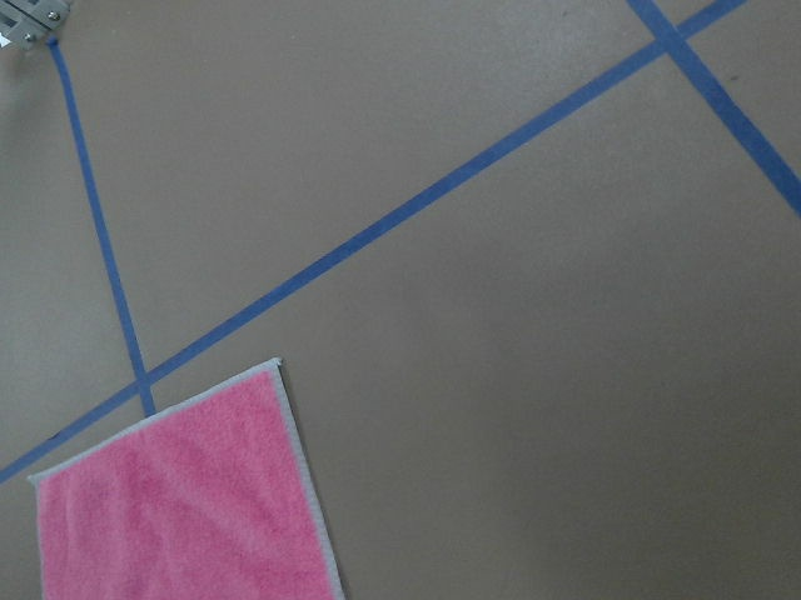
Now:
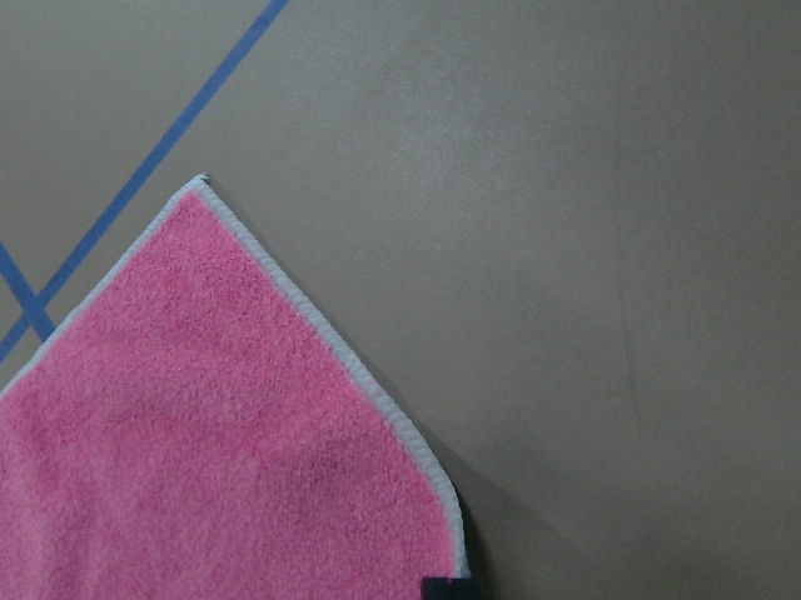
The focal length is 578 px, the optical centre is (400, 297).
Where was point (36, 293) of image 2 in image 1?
[147, 371]
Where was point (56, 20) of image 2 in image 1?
[202, 133]
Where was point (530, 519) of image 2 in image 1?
out of view
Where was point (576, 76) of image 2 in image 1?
[532, 442]
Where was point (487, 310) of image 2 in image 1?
[418, 570]
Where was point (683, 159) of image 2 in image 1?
[567, 545]
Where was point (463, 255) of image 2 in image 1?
[418, 525]
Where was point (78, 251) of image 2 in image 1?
[181, 358]
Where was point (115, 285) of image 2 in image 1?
[200, 407]
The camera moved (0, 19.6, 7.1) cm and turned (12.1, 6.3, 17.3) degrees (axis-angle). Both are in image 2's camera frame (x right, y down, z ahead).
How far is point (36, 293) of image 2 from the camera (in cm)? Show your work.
Match in image 1: (147, 371)
Lens distortion: small
Corrected for the turn = (147, 371) rotated by (-12.1, -6.3, -17.3) degrees = (105, 601)
Parallax in y = 601 - 293 = 308 px
Pixels from centre = 601 - 297 = 304 px
Depth = (focal length * move down - pixels from centre * move ahead) / parallax = (578 * 19.6 - 304 * 7.1) / 308 = (11328.8 - 2158.4) / 308 = 9170.4 / 308 = 29.8 cm
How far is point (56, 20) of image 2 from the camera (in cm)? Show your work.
Match in image 1: (202, 133)
Lens distortion: small
Corrected for the turn = (202, 133) rotated by (-12.1, -6.3, -17.3) degrees = (112, 329)
Parallax in y = 329 - 20 = 309 px
Pixels from centre = 329 - 297 = 32 px
Depth = (focal length * move down - pixels from centre * move ahead) / parallax = (578 * 19.6 - 32 * 7.1) / 309 = (11328.8 - 227.2) / 309 = 11101.6 / 309 = 35.9 cm
